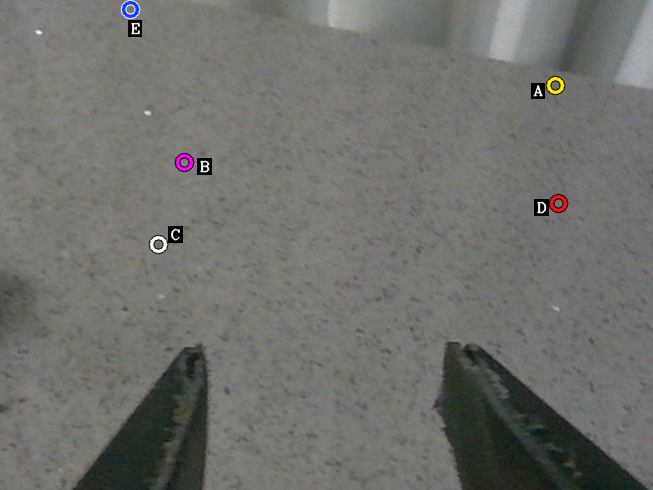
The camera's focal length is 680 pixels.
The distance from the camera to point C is 33.5cm.
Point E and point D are 34.6cm apart.
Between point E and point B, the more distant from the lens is point E.
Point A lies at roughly 45.2cm from the camera.
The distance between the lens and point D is 37.1cm.
